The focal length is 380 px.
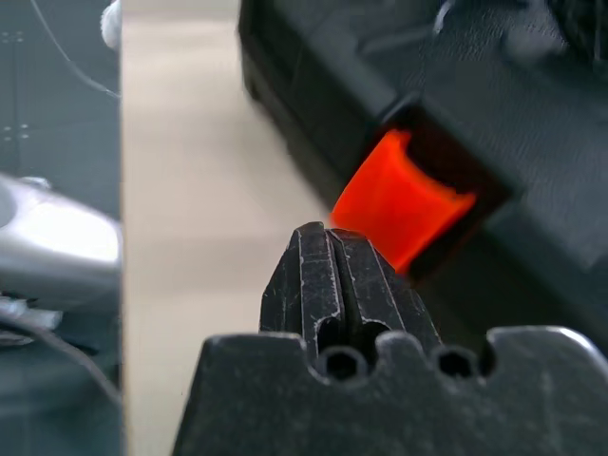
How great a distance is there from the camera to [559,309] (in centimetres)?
8.0

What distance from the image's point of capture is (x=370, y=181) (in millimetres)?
105

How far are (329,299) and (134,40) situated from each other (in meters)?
0.19

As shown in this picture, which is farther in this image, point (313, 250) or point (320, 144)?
point (320, 144)

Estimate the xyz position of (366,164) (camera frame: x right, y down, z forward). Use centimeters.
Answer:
(1.9, -1.7, 10.4)

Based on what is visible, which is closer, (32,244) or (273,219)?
(273,219)

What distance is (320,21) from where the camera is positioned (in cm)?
12.3

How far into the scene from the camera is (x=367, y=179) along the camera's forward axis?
4.14 inches

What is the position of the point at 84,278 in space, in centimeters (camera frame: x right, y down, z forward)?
(-19.6, 4.9, 34.0)

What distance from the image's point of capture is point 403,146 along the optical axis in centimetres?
10.1

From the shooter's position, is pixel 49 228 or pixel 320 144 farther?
pixel 49 228

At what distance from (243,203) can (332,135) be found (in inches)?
1.96

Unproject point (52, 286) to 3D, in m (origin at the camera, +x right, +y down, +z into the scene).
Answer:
(-0.223, 0.055, 0.337)

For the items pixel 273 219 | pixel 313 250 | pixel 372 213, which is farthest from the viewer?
pixel 273 219

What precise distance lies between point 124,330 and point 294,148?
9.1cm

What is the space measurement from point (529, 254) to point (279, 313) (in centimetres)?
5.9

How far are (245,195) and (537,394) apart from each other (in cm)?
11.8

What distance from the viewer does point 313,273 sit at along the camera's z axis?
0.07m

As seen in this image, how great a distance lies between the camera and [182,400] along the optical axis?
0.10m

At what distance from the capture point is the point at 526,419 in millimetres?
45

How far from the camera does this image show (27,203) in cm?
31.1

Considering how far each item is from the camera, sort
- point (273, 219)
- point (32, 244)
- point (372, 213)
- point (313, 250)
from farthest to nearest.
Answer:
1. point (32, 244)
2. point (273, 219)
3. point (372, 213)
4. point (313, 250)
